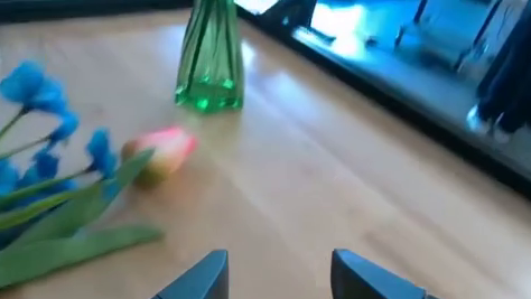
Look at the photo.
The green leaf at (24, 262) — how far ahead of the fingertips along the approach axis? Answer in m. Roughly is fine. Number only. 0.06
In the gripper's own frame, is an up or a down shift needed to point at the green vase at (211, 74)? up
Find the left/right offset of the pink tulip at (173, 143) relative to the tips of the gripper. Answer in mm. left 60
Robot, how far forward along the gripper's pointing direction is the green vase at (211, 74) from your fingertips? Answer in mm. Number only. 216
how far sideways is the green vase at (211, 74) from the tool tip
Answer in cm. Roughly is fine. left 4
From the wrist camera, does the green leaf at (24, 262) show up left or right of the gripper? left
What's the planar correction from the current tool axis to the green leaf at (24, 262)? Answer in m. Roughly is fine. left 0.12 and down 0.03
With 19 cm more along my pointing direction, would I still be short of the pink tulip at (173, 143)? no
